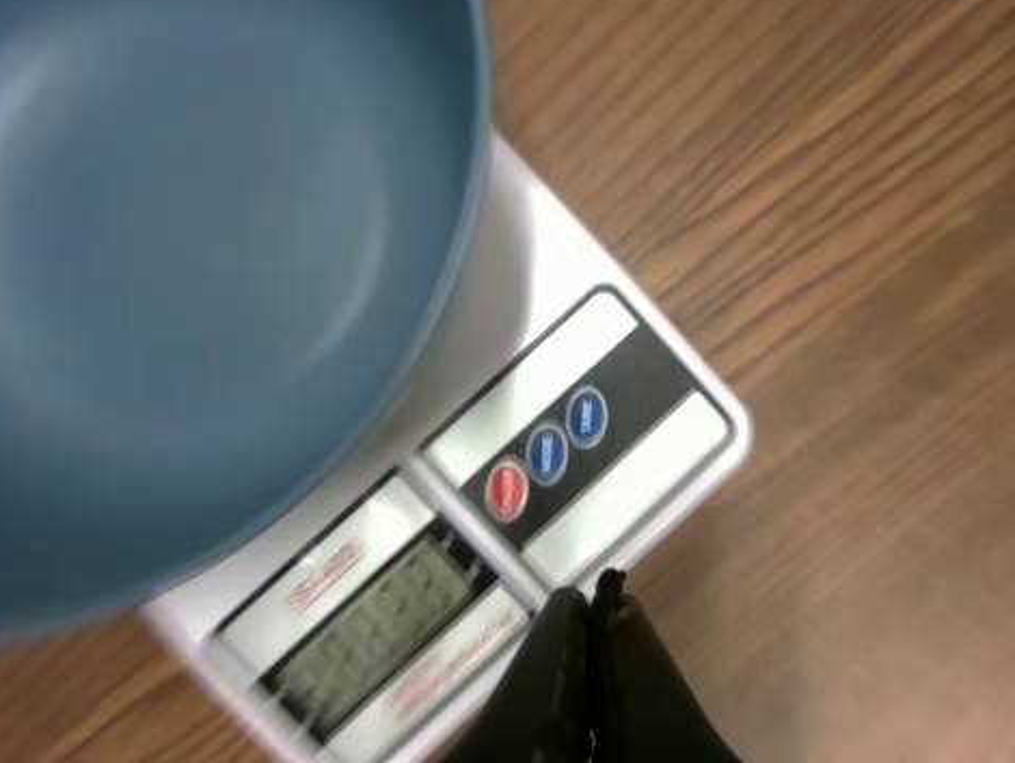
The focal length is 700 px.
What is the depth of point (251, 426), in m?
0.17
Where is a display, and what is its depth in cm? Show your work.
Location: (407, 604)
Edges: (292, 710), (452, 562)
Span in the image = sqrt((452 - 292)^2 + (710 - 562)^2) = 218 px
Real span ≈ 5.6 cm
Distance = focal length * real span / span in the image = 700 * 5.6 / 218 = 18.0 cm
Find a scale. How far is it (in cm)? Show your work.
Location: (560, 439)
Edges: (218, 700), (635, 283)
Span in the image = sqrt((635 - 218)^2 + (700 - 283)^2) = 590 px
Real span ≈ 15.4 cm
Distance = focal length * real span / span in the image = 700 * 15.4 / 590 = 18.3 cm
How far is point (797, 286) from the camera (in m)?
0.21
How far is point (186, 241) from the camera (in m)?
0.17
